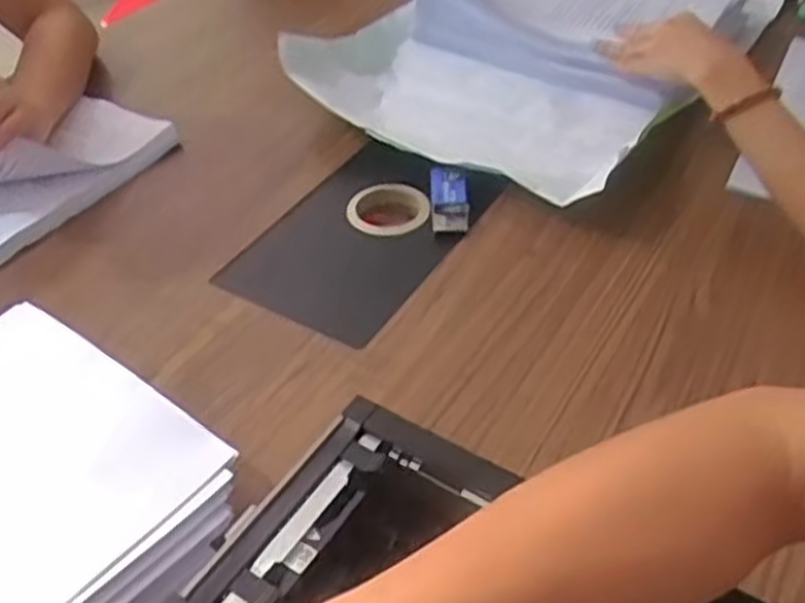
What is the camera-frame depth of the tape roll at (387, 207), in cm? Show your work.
Opposite edges: (345, 213), (430, 208)
True size across the line of sight: about 7.4 cm
Size in the image = sqrt((430 - 345)^2 + (213 - 208)^2) = 85 px
Focal length: about 810 px
Distance = focal length * true size / size in the image = 810 * 7.4 / 85 = 70.5 cm
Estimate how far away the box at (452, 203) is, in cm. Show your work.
Opposite edges: (449, 167), (448, 232)
True size across the line of sight: about 5.6 cm
Size in the image = sqrt((449 - 448)^2 + (232 - 167)^2) = 65 px
Distance = focal length * true size / size in the image = 810 * 5.6 / 65 = 69.8 cm
